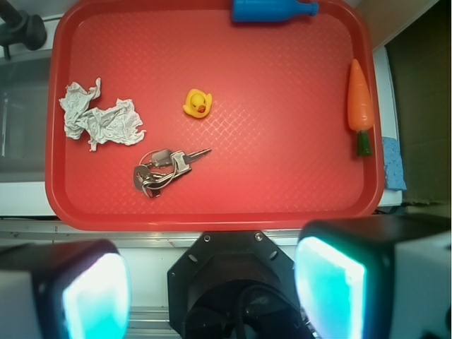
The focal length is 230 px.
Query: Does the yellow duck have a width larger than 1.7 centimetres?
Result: yes
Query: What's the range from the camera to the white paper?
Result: Looks like 26 centimetres.
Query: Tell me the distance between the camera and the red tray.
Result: About 28 centimetres.
